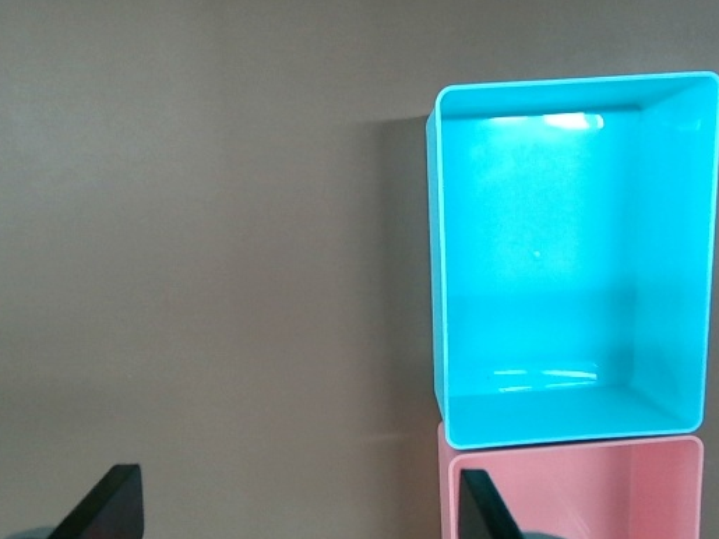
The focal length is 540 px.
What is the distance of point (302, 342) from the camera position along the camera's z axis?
0.57m

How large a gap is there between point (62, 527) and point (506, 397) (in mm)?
530

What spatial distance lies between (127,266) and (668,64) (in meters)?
0.58

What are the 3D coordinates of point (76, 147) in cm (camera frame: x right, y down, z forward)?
(-28.0, -12.0, 52.4)

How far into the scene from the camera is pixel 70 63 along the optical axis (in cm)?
51.2

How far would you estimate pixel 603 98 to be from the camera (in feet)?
1.67

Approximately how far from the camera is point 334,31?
1.716ft

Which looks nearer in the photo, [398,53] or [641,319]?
[398,53]

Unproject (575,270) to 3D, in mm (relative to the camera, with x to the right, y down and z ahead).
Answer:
(229, 1, 578)

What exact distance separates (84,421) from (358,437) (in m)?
0.30

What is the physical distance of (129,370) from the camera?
0.56 meters

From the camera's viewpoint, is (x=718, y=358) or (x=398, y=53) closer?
(x=398, y=53)

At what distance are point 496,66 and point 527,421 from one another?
1.145ft

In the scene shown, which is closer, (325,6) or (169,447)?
(325,6)

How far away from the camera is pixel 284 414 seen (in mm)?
579

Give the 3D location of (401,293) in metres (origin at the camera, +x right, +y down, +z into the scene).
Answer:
(0.043, 0.026, 0.566)

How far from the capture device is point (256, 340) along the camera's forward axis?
56.5 centimetres

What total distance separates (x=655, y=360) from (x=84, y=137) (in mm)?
618

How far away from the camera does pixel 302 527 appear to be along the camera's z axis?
60.0 centimetres

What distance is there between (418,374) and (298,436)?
14.7cm

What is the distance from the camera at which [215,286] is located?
55.3cm
